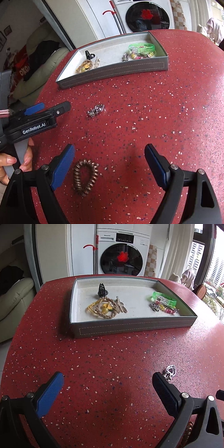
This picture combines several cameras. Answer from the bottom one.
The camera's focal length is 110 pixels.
Q: At what distance from the camera does the silver heart pendant seen at (170,372) appear? No need to be exact.
A: Roughly 6 inches from the viewpoint.
Q: Tell me the distance between the camera and the yellow flower seen at (105,308). No need to be exact.
A: The camera is 8 inches from the yellow flower seen at (105,308).
Q: What depth does the camera see point (88,272) at? No need to be exact.
A: Its depth is about 42 inches.
Q: Estimate the distance between the camera and point (59,285). No need to be exact.
A: Point (59,285) sits about 13 inches away.
Q: Where along the depth axis is the beige clip seen at (120,307), counting from the camera? No need to be exact.
A: About 9 inches from the camera.
Q: Checking: how far is the silver heart pendant seen at (170,372) from the grey tray seen at (134,328)? No need to be exact.
A: About 4 inches.
